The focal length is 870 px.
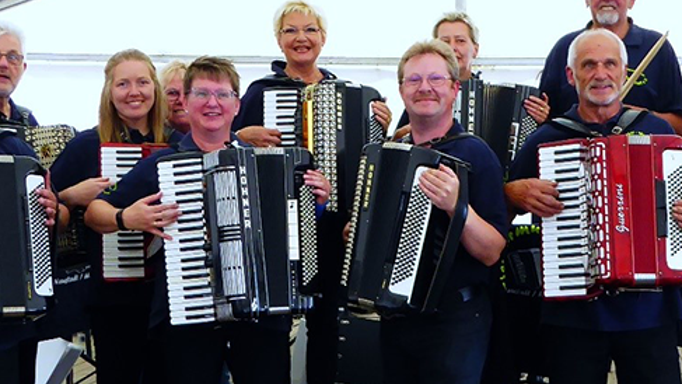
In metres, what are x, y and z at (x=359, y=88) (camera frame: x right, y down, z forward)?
(0.08, -0.43, 3.66)

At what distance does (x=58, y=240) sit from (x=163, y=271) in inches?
28.4

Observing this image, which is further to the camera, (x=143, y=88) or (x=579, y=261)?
(x=143, y=88)

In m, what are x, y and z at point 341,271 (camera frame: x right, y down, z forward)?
(0.00, 0.34, 3.78)

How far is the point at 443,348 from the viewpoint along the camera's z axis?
301 cm

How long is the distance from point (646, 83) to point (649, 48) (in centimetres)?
21

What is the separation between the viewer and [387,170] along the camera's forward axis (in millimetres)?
2942

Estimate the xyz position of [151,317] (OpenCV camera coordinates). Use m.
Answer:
(-0.71, 0.48, 3.35)

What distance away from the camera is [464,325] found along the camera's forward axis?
303 centimetres

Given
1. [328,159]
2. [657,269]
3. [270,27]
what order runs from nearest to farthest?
[657,269], [328,159], [270,27]

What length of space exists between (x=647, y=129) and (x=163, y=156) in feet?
5.75

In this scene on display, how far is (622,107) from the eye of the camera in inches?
126

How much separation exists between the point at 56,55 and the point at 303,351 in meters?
6.29

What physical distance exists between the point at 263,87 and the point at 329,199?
0.65 metres

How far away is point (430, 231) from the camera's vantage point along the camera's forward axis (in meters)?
2.92

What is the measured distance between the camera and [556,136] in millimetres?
3134

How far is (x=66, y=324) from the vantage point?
3.87m

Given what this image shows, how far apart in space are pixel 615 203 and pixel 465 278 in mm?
575

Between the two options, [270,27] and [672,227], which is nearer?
[672,227]

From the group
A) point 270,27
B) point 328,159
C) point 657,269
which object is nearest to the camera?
point 657,269

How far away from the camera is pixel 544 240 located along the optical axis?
3006 mm

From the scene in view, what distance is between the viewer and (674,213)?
9.44 feet

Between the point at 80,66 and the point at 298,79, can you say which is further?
the point at 80,66
